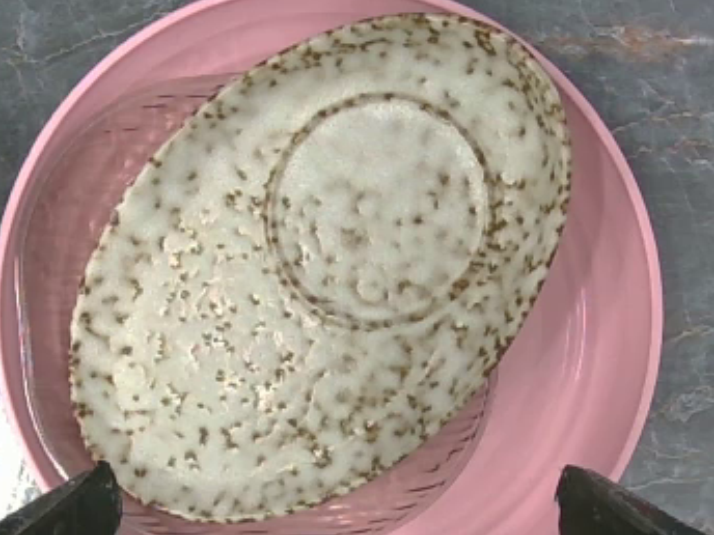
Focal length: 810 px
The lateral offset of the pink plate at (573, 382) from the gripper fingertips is 3.0 inches to the right.
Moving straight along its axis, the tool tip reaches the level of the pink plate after 3.4 inches.
